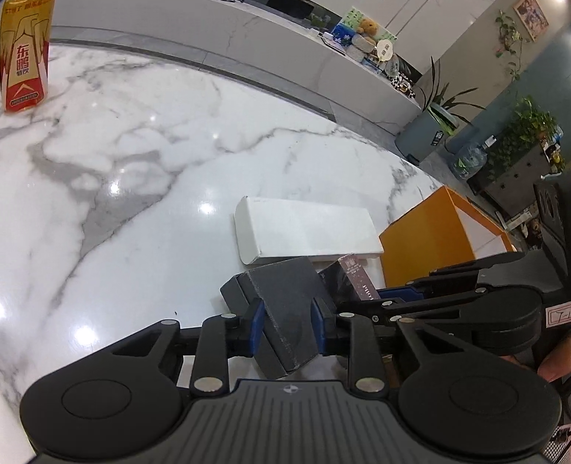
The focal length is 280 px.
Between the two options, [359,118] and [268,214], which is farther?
[359,118]

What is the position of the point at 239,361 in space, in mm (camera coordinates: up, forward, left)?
(-97, 188, 35)

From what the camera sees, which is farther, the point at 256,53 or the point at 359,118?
the point at 359,118

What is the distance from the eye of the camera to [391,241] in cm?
31.7

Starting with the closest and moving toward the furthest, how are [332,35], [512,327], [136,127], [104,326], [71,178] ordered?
[512,327], [104,326], [71,178], [136,127], [332,35]

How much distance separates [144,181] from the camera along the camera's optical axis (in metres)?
0.229

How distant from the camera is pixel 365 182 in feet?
1.358

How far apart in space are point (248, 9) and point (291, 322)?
1642 millimetres

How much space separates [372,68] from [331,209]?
1.685m

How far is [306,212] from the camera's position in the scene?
0.268m

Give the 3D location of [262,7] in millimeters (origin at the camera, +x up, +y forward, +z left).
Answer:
(1385, 1263, 151)

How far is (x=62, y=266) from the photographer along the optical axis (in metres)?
0.155

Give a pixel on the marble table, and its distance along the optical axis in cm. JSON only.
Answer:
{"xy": [141, 169], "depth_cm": 23.3}

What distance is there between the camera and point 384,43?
140.1cm

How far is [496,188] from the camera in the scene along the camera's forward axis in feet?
7.168

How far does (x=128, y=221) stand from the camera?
20.2cm

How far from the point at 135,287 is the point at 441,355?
0.642 feet

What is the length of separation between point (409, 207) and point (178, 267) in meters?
0.398

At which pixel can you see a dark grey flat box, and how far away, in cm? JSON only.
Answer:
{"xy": [289, 309], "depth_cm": 16.6}
